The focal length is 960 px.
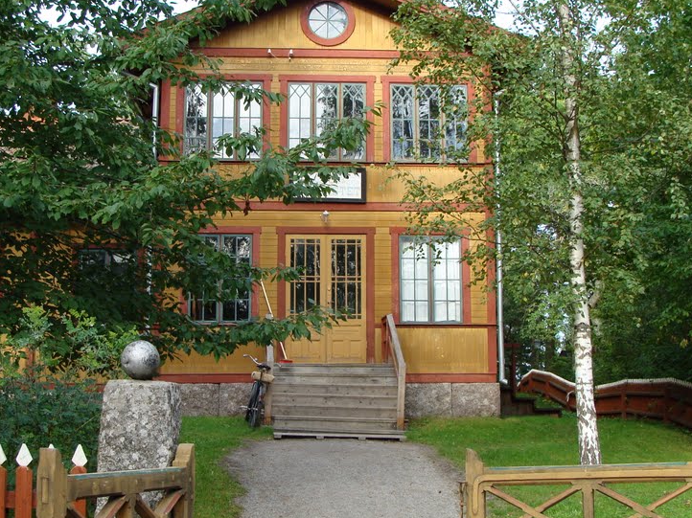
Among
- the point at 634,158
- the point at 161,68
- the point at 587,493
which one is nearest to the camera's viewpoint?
the point at 587,493

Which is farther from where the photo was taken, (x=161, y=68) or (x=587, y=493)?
(x=161, y=68)

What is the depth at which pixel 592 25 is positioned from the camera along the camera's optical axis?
42.2 ft

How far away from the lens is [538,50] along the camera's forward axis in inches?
491

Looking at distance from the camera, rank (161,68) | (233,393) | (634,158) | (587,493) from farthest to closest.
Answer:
(233,393) → (634,158) → (161,68) → (587,493)

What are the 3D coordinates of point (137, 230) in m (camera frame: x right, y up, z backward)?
(-1.96, 0.27, -8.95)

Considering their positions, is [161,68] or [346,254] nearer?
[161,68]

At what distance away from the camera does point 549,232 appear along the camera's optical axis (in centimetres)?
1299

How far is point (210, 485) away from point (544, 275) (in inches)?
199

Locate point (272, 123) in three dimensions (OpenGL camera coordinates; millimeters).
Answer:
(-1420, 2635, -18531)

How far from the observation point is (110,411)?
16.0ft

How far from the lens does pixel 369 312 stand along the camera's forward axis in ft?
60.2

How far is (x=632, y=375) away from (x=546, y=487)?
1472cm

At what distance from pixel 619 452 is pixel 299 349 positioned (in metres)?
6.44

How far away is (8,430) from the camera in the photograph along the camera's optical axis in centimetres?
635

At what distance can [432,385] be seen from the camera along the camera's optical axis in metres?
18.1

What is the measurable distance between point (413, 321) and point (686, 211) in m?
5.96

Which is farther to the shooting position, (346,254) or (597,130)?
(346,254)

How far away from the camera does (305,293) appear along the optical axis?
18.5 m

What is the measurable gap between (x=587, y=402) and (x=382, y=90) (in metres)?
8.43

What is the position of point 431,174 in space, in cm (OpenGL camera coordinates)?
(164, 161, -1845)

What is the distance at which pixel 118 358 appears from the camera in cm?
790

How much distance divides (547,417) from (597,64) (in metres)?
8.16
